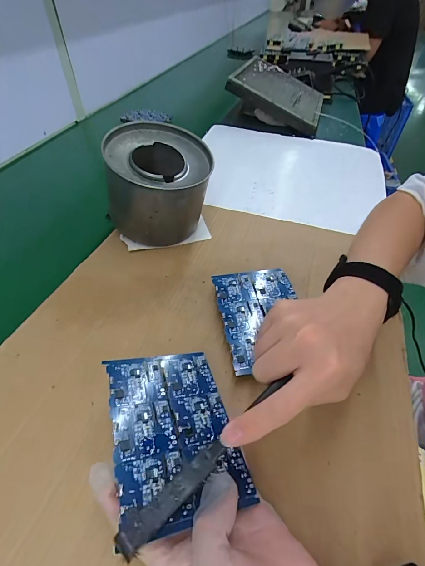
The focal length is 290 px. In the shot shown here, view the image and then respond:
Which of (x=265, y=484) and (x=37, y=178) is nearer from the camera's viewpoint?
(x=265, y=484)

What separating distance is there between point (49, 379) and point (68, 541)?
0.450 feet

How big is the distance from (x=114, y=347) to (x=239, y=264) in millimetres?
202

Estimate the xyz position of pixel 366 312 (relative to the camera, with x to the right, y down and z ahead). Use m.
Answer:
(0.117, 0.022, 0.223)

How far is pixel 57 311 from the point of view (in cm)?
34.9

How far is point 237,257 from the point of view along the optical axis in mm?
430

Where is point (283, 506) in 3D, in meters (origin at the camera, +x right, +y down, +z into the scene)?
(0.055, 0.173, 0.226)

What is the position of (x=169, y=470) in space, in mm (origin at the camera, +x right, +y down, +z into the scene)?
(-31, 133, 208)

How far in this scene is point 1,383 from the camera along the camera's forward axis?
0.288 metres

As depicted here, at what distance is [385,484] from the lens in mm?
243

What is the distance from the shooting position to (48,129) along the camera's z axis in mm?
762

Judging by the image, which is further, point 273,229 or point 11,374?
point 273,229

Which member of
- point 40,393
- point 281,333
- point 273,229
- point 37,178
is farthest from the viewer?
point 37,178

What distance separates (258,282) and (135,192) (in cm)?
18.4

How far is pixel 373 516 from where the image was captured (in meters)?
0.228

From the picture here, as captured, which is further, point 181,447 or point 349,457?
point 349,457

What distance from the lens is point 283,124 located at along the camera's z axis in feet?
2.568

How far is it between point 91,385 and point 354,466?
25.2cm

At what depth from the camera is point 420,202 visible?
0.306 meters

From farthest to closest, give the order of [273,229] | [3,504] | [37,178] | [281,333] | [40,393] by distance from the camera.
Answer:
[37,178] → [273,229] → [40,393] → [3,504] → [281,333]

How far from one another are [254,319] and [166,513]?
0.198 meters

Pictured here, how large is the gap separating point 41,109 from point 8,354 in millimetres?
699

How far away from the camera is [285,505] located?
0.227 meters
